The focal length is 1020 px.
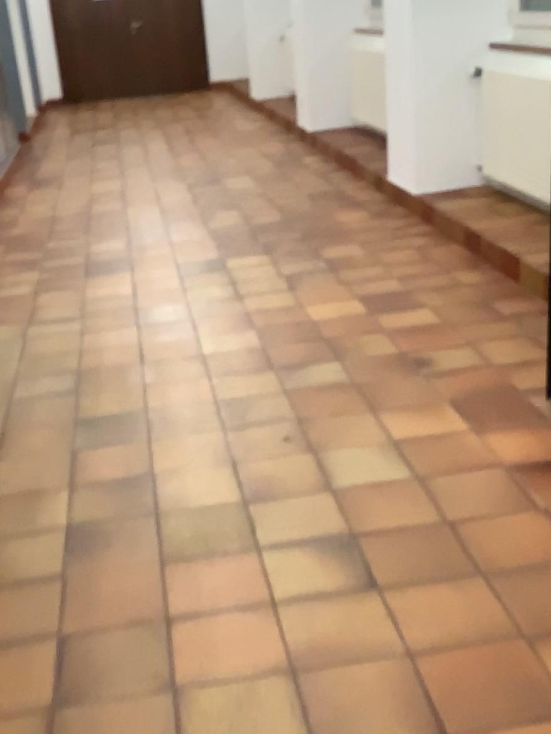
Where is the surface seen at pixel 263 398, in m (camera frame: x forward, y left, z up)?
(3.52, 0.04, -0.11)

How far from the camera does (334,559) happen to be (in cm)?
252

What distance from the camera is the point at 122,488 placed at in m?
2.98

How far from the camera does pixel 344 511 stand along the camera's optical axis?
2.75 meters

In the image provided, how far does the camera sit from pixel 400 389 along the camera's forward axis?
3.52 meters

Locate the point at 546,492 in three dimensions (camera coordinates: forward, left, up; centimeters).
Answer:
(276, -73, -34)

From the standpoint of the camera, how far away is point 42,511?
113 inches

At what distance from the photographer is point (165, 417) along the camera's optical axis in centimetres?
344

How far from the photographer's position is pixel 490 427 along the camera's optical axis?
317cm

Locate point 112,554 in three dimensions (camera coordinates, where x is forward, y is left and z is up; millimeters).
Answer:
(2620, 420, -486)

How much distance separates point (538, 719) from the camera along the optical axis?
1.93 m

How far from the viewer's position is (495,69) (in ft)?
16.5

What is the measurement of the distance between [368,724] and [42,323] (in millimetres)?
2923

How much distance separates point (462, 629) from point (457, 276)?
8.90 ft
